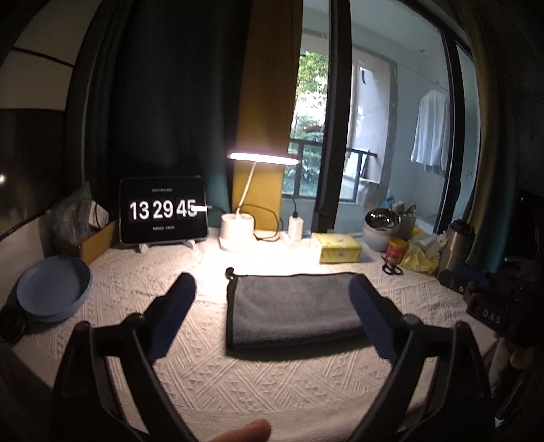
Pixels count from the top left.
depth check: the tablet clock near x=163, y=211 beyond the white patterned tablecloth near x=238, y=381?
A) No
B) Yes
B)
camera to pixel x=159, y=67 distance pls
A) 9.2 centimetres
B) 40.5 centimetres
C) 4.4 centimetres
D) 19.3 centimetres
B)
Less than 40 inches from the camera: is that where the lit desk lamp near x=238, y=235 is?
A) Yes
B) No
A)
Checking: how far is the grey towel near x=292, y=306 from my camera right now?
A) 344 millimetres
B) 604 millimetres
A)
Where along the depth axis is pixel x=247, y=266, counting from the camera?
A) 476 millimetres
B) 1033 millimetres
A)
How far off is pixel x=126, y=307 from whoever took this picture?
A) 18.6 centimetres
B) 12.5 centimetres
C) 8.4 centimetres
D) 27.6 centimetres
D)
